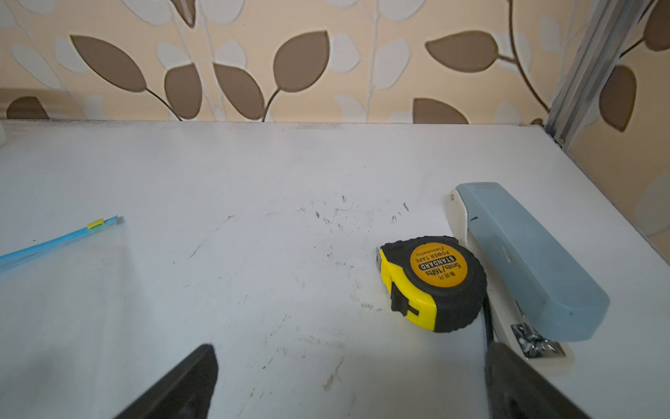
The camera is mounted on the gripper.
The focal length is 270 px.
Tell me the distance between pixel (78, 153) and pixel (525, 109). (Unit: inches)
27.8
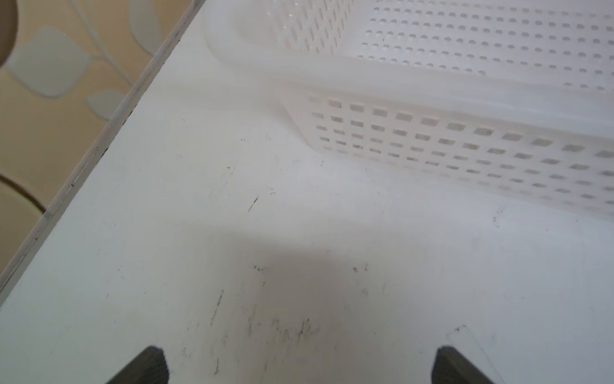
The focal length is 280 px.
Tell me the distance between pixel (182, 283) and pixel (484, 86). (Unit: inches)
7.4
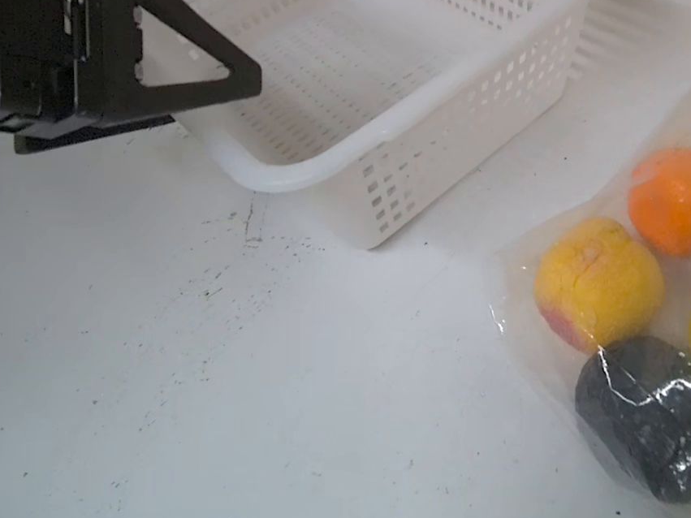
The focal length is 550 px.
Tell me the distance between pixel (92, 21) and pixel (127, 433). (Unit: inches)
8.1
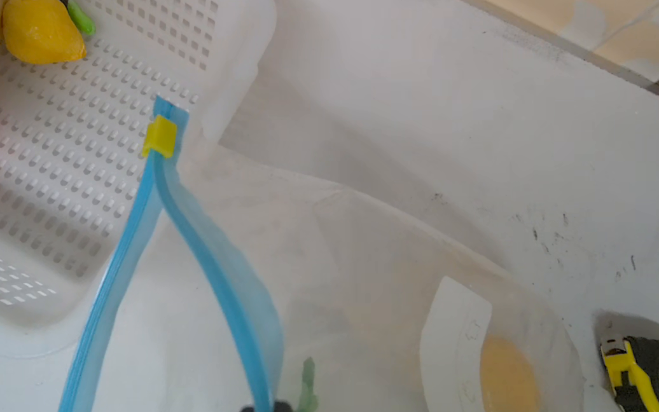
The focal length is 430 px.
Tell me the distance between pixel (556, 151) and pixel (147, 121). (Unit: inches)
15.4
